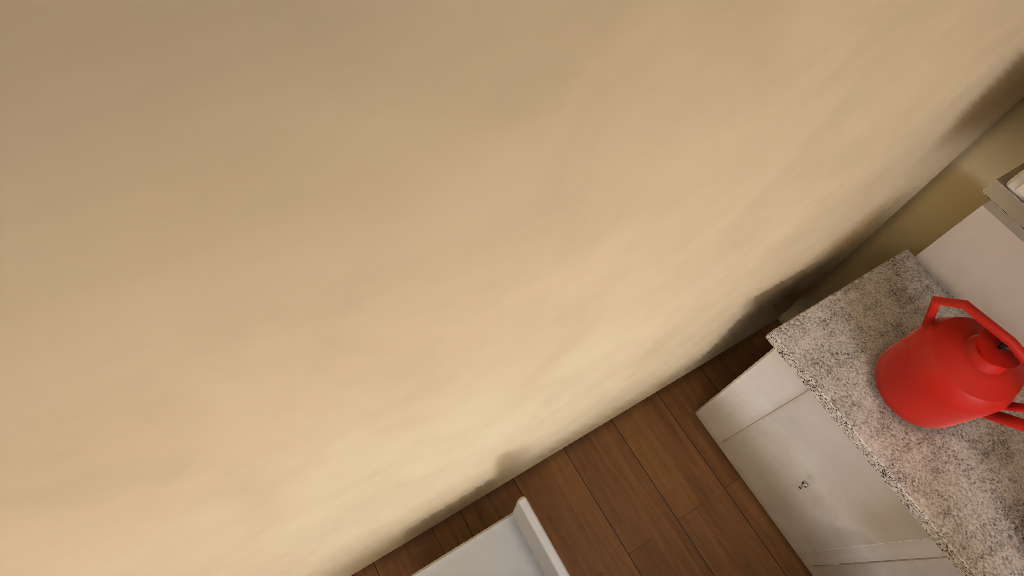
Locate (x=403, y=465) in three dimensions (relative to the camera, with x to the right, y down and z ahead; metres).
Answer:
(-0.259, 0.424, 1.389)

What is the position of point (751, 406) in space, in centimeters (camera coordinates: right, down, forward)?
(99.2, 49.1, 240.9)

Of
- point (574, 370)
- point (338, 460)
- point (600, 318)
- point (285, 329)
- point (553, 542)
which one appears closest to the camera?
point (285, 329)

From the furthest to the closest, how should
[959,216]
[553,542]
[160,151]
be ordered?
[553,542]
[959,216]
[160,151]

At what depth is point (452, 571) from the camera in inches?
82.08

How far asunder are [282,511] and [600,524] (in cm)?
180.9

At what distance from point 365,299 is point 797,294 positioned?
8.463 ft

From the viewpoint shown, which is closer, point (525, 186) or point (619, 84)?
point (619, 84)

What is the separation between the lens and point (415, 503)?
1893mm

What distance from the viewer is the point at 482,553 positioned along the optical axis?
2117mm

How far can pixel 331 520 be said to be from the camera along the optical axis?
1459 mm

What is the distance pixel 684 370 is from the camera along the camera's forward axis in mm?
2830

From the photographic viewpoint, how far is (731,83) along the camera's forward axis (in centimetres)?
70.1

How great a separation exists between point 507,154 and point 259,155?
0.241m

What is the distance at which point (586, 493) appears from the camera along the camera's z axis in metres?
2.691

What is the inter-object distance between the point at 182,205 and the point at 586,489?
2558 mm

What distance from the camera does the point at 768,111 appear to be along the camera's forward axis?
0.828 m

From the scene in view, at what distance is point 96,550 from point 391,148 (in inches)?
30.81

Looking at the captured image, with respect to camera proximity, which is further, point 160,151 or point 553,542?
point 553,542

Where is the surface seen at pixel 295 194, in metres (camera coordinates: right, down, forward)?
(-0.173, -0.075, 0.466)

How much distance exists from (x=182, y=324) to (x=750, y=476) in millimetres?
2682

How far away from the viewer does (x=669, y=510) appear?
2.675 m

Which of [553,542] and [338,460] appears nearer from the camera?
[338,460]
